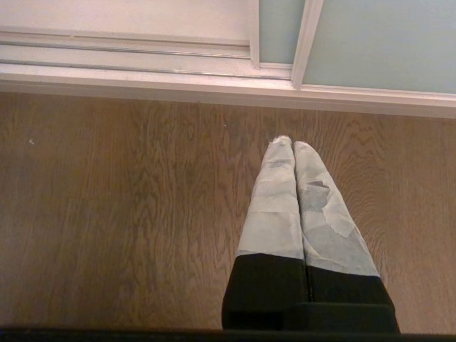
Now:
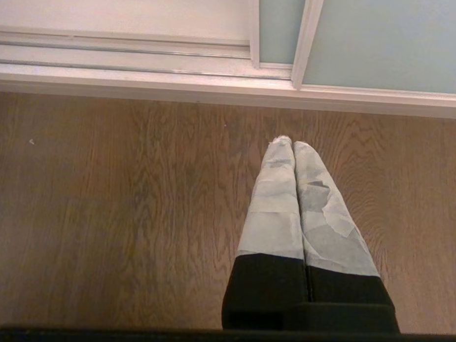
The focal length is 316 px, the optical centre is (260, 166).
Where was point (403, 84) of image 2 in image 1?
[403, 83]
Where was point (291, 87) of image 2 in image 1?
[291, 87]
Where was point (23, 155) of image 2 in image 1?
[23, 155]
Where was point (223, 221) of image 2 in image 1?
[223, 220]
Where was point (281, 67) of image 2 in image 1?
[281, 67]
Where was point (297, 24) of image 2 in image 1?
[297, 24]
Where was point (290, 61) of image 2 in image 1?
[290, 61]
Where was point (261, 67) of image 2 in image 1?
[261, 67]
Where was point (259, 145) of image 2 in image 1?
[259, 145]
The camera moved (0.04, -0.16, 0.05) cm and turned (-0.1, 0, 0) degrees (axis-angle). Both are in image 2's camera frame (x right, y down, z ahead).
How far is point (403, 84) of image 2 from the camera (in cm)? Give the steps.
Match in image 1: (403, 83)
Lens distortion: small
Corrected for the turn = (403, 83) rotated by (0.1, 0, 0) degrees = (403, 82)
Shift in y = 82 - 84 = -2 px, too small to triangulate
Depth by eye: about 58.9 cm
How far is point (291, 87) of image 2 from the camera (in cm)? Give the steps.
Match in image 1: (291, 87)
Lens distortion: small
Corrected for the turn = (291, 87) rotated by (0.1, 0, 0) degrees = (291, 86)
Shift in y = 86 - 87 = -1 px, too small to triangulate
Depth by eye: about 64.0 cm
